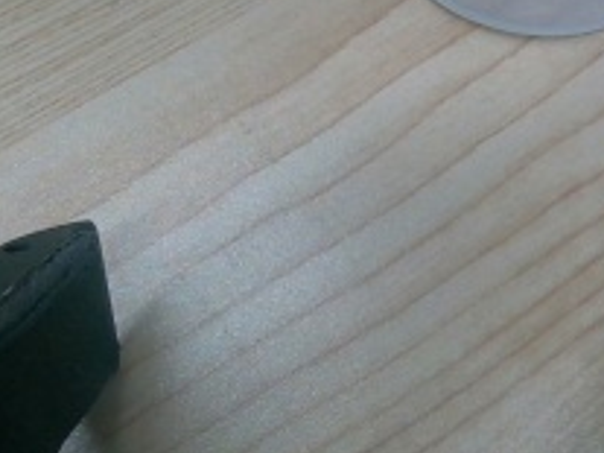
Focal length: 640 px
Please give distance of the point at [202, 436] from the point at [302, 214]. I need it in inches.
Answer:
1.5 inches
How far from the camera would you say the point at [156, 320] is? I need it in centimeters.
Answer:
10.2 centimeters
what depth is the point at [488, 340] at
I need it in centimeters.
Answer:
9.5 centimeters
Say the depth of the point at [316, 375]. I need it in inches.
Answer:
3.8 inches
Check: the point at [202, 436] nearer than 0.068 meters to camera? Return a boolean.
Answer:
false
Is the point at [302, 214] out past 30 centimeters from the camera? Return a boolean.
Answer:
false
